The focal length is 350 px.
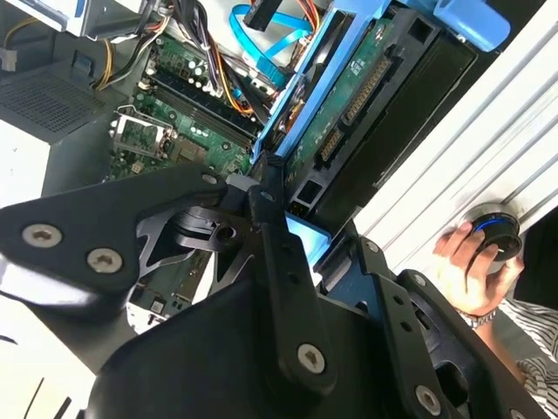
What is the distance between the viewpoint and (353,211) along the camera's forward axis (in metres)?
0.127

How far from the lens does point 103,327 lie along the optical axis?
0.065 m

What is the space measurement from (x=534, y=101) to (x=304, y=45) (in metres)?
0.279

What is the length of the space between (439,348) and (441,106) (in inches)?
2.79

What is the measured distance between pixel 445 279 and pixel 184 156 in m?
0.396

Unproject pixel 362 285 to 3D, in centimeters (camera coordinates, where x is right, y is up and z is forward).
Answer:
(2.6, -2.4, 10.5)

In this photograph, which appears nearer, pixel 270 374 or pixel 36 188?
pixel 270 374

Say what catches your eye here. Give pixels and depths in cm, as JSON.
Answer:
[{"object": "round black-and-blue knob", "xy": [493, 230], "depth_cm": 43.5}]

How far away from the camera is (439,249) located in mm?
488

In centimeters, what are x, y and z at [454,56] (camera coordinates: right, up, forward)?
(4.9, 4.2, 9.5)

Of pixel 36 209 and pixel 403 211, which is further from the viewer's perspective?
pixel 403 211

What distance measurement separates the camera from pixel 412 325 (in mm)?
85

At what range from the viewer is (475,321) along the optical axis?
509 millimetres

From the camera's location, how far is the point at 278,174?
137mm

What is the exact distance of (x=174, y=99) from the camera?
408 millimetres

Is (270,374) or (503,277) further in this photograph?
(503,277)

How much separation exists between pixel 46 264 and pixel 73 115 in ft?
1.146

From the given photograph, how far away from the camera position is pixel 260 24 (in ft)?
0.707
